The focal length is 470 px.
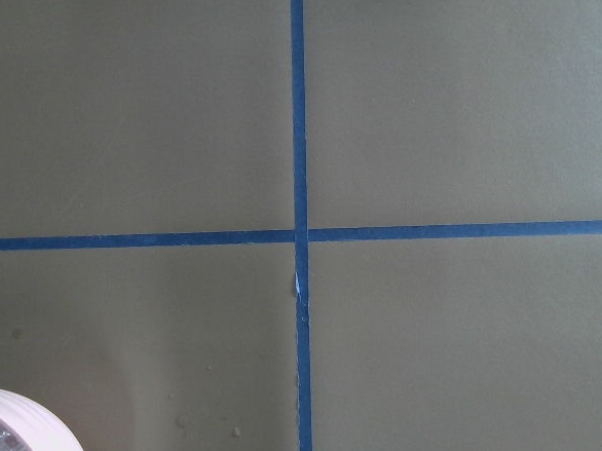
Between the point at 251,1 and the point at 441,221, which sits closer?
the point at 441,221

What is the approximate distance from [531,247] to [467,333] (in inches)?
3.20

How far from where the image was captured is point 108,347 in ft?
1.239

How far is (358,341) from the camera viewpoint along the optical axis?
0.362 metres

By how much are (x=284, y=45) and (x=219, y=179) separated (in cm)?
12.0

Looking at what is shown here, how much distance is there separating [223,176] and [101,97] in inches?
4.81

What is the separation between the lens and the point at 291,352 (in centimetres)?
36.6

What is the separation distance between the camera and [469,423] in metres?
0.352

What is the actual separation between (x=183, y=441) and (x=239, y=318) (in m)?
0.103

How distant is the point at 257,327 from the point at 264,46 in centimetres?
22.4

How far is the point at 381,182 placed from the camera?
0.369 meters

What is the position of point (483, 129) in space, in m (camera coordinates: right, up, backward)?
(0.141, 0.074, -0.365)

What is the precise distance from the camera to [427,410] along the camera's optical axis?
355 mm

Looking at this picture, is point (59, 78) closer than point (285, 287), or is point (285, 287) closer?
point (285, 287)

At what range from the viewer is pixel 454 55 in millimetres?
370

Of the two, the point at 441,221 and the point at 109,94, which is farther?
the point at 109,94

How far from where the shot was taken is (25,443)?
0.277 m

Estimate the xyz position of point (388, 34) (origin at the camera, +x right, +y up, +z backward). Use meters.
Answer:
(0.070, 0.152, -0.376)

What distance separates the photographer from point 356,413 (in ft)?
1.177

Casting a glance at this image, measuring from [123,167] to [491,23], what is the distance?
1.032ft

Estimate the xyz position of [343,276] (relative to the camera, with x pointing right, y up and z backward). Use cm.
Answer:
(3.3, -4.0, -36.6)
